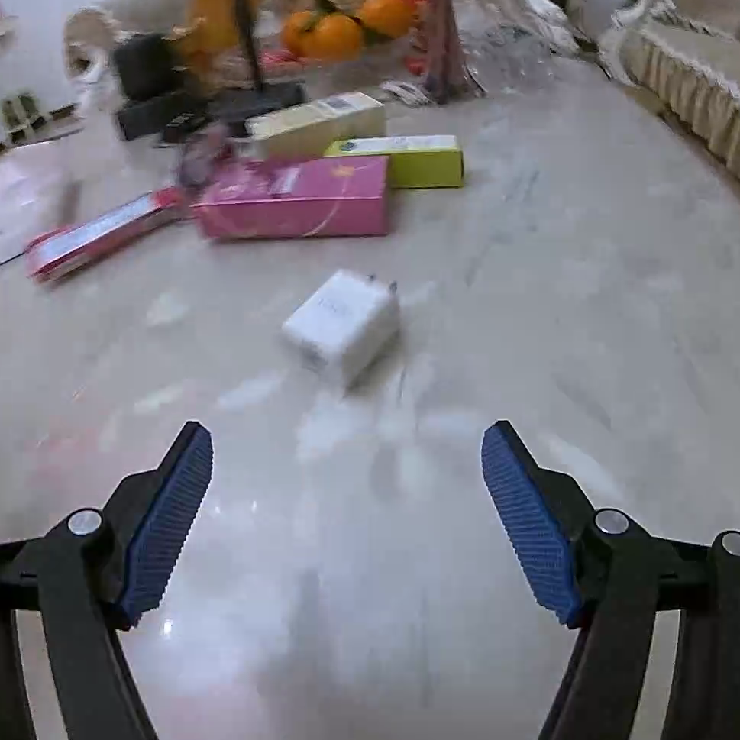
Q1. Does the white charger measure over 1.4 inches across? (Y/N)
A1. Y.

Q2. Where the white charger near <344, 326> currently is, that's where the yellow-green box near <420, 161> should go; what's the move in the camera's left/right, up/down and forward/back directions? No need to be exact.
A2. 2 inches to the left, 4 inches down and 4 inches back.

